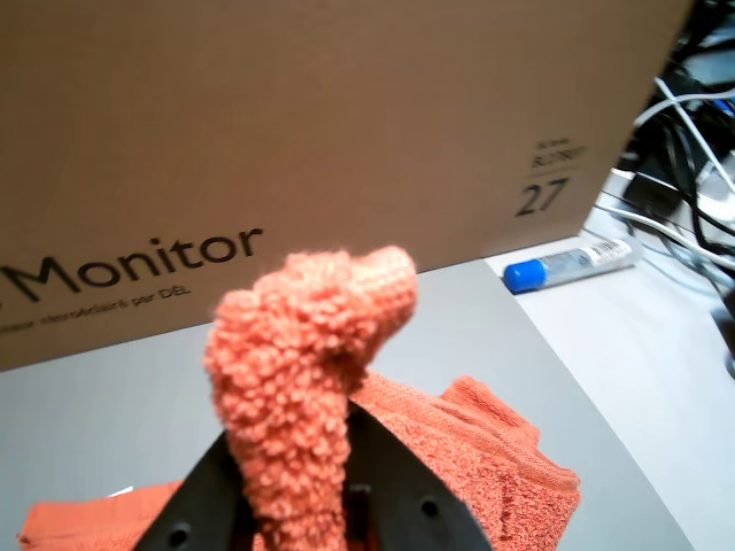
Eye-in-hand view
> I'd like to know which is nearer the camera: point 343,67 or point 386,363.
point 343,67
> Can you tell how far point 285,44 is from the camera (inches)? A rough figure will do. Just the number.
8
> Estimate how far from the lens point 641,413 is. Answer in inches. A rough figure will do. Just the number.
11
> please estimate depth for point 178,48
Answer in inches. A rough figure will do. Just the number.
8
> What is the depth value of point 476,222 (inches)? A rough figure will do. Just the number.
14
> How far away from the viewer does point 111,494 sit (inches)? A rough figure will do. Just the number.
11
